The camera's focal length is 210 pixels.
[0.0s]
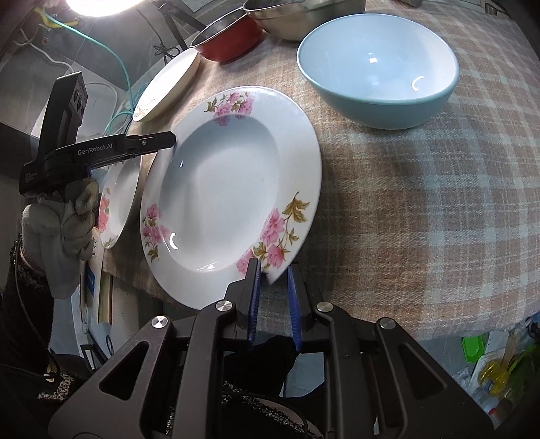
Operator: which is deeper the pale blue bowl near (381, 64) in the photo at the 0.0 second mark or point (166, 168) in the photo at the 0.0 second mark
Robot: point (166, 168) in the photo at the 0.0 second mark
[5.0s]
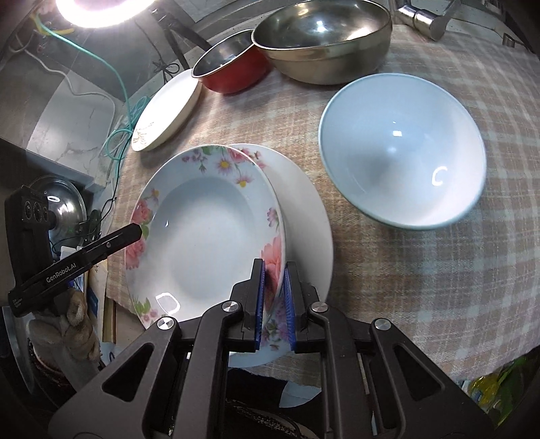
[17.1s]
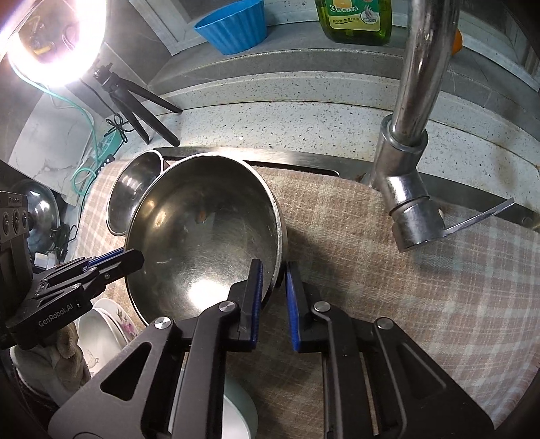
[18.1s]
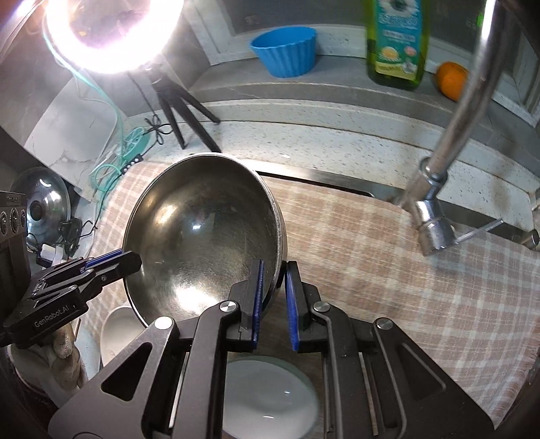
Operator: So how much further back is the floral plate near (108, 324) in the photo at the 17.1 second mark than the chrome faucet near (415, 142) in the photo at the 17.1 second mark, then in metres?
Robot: 0.057 meters
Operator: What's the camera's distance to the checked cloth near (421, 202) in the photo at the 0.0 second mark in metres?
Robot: 0.111 meters
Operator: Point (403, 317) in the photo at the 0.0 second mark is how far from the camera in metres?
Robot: 0.101 meters
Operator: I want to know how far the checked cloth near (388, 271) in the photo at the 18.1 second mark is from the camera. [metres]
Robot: 0.193 meters
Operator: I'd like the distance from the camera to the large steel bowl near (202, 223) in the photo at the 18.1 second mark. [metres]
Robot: 0.173 meters
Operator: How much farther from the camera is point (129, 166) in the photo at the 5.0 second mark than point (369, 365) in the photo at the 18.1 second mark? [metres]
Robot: 0.287 meters
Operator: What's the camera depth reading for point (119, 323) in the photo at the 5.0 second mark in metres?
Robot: 0.311 meters
